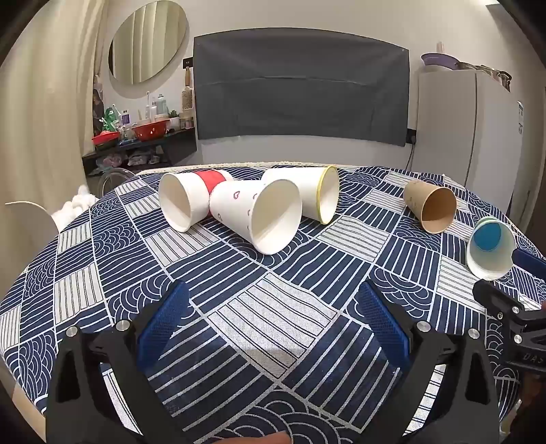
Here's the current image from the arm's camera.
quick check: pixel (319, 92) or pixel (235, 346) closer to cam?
Pixel (235, 346)
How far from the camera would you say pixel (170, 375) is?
0.097 meters
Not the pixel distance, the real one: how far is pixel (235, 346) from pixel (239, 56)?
1.143 meters
